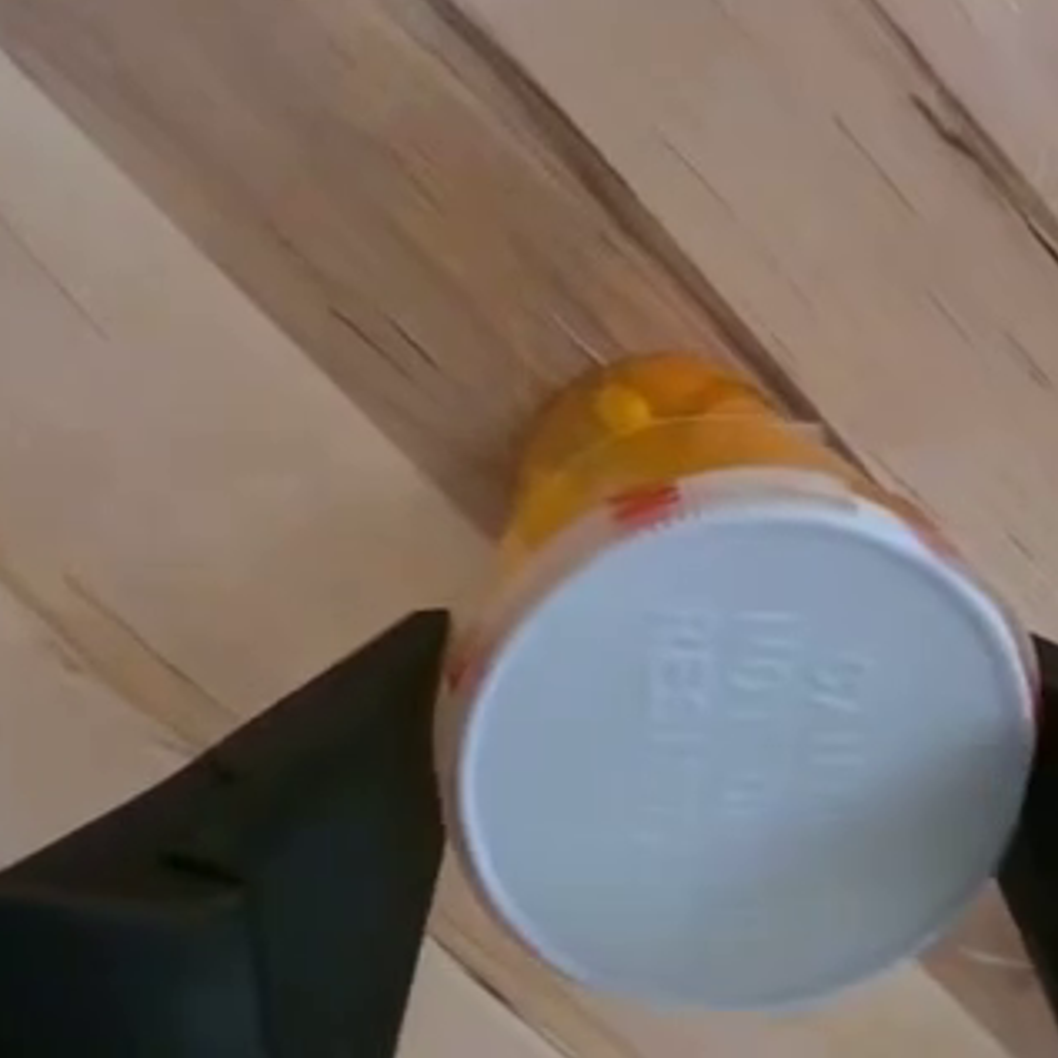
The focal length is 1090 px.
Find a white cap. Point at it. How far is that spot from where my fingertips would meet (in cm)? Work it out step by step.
Where the fingertips would meet: at (723, 651), depth ~ 10.9 cm
White cap: at (742, 752), depth ~ 8.2 cm
Forward = object depth - fingertip depth = 8.2 - 10.9 = -2.7 cm
Right of the fingertips ~ -0.1 cm
Down from the fingertips ~ 0.3 cm
Distance = sqrt(forward**2 + right**2 + down**2) = sqrt((-2.7)**2 + (-0.1)**2 + 0.3**2) = 2.7 cm
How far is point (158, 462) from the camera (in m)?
0.140
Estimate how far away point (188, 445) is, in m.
0.140
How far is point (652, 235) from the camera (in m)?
0.136
